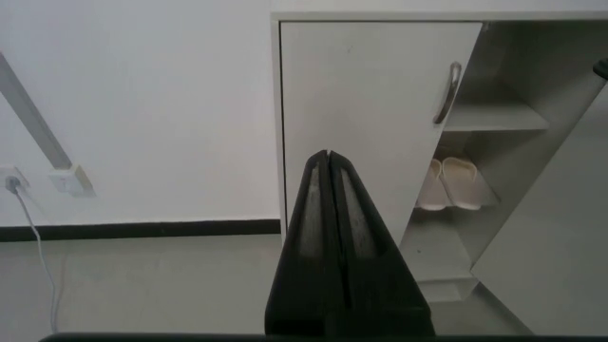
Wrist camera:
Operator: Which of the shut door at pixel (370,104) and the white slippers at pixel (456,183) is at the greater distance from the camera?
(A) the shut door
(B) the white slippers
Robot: B
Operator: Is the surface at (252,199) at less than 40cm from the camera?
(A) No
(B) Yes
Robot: A
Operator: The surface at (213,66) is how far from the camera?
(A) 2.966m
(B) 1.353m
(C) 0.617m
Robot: C
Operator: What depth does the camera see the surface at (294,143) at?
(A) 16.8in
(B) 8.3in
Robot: A
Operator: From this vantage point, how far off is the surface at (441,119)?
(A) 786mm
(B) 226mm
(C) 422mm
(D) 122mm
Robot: C
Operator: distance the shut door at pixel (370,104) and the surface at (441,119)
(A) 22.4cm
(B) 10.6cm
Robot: B
